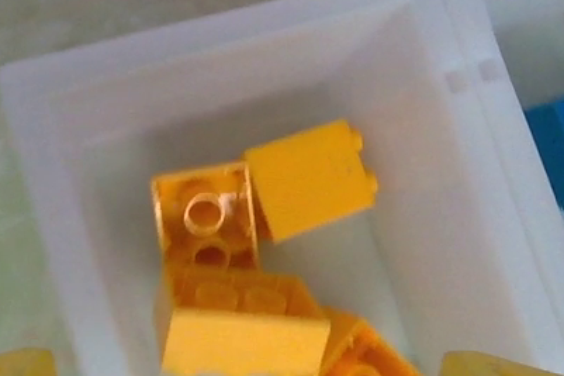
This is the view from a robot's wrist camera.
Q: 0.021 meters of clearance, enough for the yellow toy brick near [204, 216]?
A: Nope
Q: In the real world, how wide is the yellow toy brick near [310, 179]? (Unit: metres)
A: 0.039 meters
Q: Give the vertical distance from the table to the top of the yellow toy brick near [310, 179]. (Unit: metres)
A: 0.035 meters
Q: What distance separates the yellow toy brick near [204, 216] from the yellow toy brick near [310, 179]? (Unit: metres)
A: 0.038 meters
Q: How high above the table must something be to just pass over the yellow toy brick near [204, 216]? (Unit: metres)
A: 0.031 meters
